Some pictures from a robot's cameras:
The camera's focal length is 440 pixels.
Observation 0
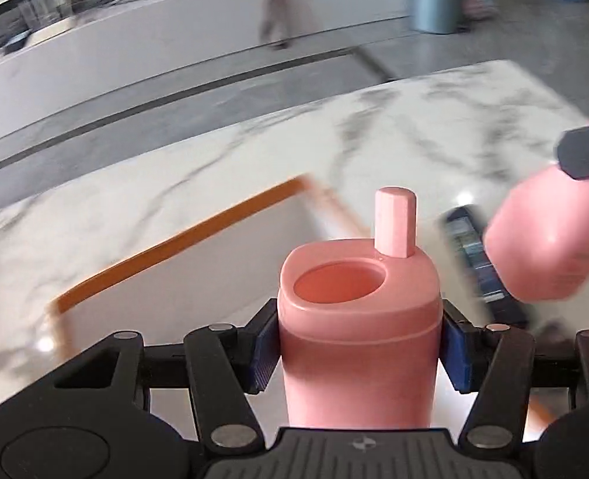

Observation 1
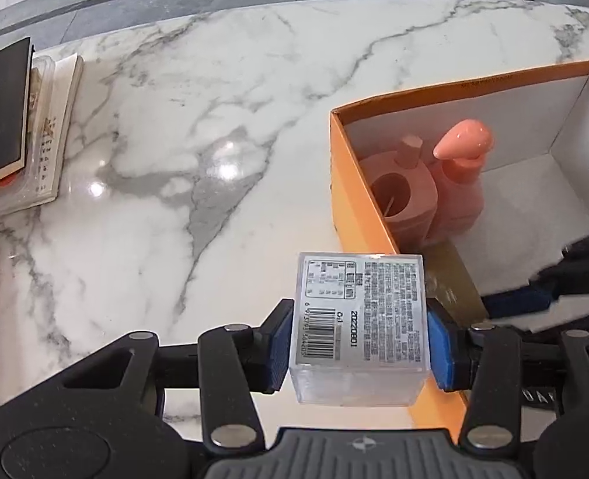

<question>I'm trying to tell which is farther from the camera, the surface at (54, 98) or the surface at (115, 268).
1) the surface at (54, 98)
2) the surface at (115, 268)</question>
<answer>1</answer>
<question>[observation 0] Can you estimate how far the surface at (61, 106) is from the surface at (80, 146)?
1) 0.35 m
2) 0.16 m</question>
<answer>1</answer>
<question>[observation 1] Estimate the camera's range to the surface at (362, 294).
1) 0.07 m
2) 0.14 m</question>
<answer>2</answer>
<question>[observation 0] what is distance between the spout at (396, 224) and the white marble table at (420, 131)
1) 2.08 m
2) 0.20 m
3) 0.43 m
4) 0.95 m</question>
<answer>3</answer>
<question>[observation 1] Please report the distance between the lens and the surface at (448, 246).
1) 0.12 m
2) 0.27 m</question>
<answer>2</answer>
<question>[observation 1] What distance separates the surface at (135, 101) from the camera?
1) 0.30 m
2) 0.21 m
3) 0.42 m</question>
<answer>3</answer>
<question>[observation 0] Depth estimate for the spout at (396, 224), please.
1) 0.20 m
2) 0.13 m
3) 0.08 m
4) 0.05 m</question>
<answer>2</answer>
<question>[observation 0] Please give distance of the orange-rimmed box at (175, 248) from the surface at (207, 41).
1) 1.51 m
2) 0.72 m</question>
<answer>1</answer>
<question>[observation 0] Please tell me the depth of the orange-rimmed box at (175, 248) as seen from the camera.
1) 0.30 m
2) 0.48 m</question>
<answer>1</answer>
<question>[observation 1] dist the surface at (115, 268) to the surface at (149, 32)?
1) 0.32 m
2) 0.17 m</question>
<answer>1</answer>
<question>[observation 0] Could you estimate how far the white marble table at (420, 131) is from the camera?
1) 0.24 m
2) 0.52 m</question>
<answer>2</answer>
